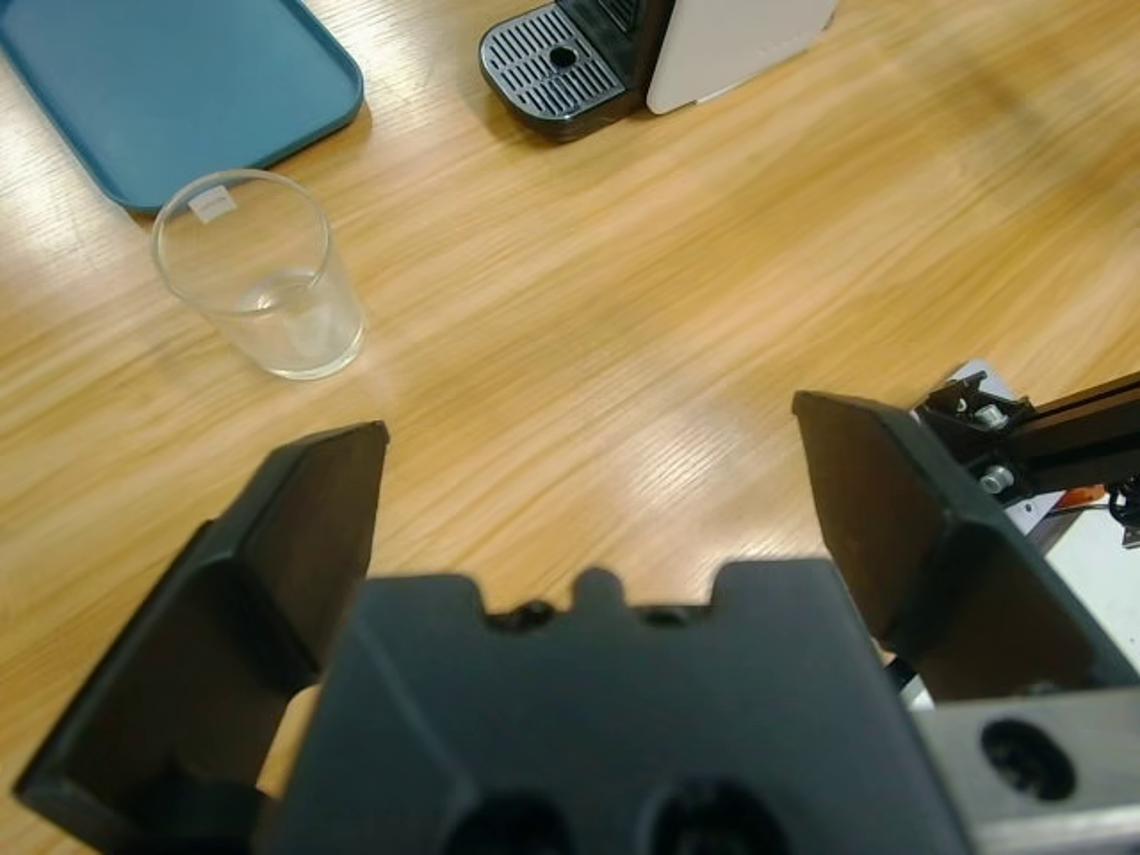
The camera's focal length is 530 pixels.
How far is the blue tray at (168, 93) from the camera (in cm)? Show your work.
Physical span ~ 19.9 cm
Edge pixels: (41, 105), (358, 105)
Span in pixels = 358 - 41 = 317 px
Depth = focal length * physical span / span in pixels = 530 * 19.9 / 317 = 33.3 cm
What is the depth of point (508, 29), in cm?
34.6
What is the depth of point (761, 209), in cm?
38.1
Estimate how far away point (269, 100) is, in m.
0.33
